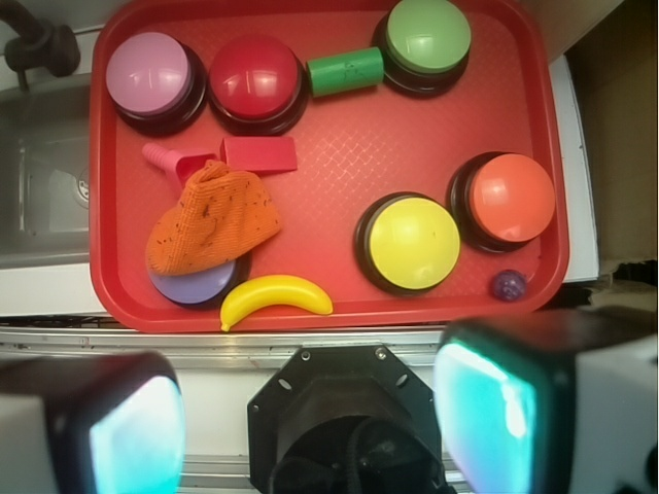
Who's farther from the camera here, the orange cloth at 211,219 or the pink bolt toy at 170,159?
the pink bolt toy
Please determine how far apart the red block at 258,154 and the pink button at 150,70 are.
about 4 inches
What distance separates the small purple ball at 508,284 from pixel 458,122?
about 6 inches
